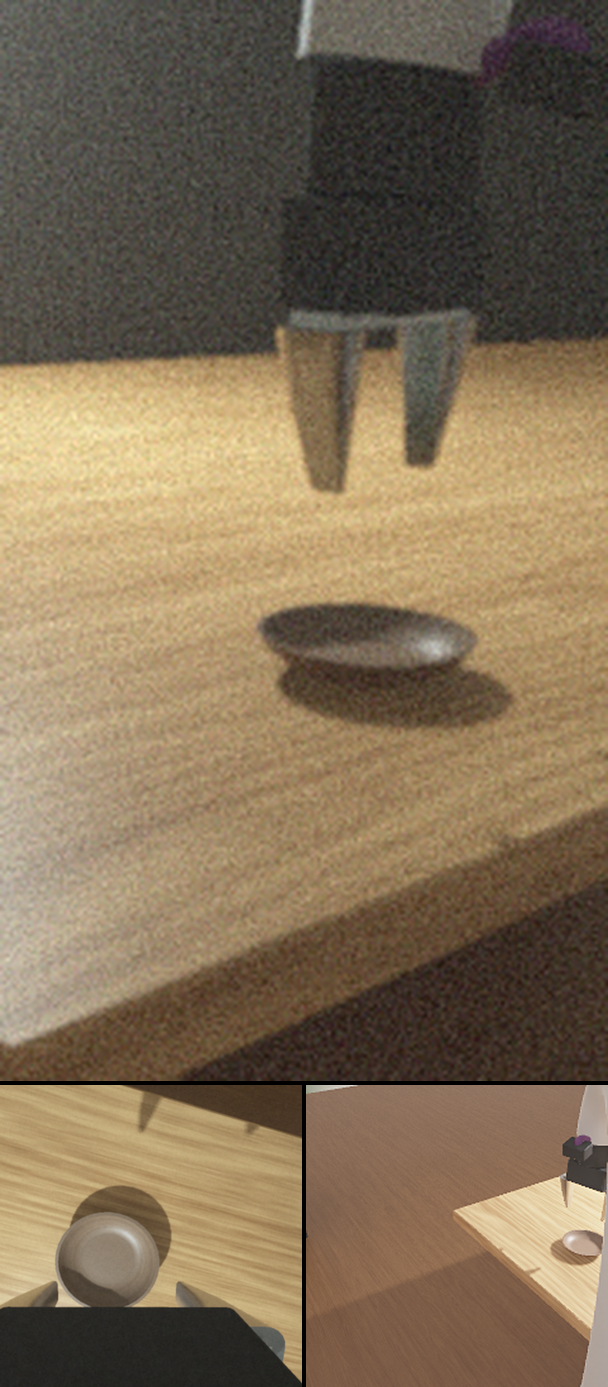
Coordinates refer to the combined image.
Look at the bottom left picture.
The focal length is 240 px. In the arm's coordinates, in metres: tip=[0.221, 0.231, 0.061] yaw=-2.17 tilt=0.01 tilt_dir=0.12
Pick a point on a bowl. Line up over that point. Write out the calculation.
Bowl: at (107, 1261)
Where the gripper would land: (118, 1255)
Offset right in the picture ≈ -0.011 m
Offset up in the picture ≈ -0.005 m
Picture right, in the arm's axes = (cos(yaw), sin(yaw)) = (cos(-2.17), sin(-2.17)) = (-0.564, -0.826)
Picture up, in the arm's axes = (-sin(yaw), cos(yaw)) = (0.826, -0.564)
Move = offset right * picture right + offset up * picture up = -0.011 * (-0.564, -0.826) + (-0.005) * (0.826, -0.564) = (0.002, 0.012) m
Target = tip + move = (0.221, 0.231) + (0.002, 0.012) = (0.223, 0.243) m
Distance to move = sqrt(0.002^2 + 0.012^2) = 0.012 m
Lined up before moving (within 0.02 m)? 0.012 < 0.02, so yes
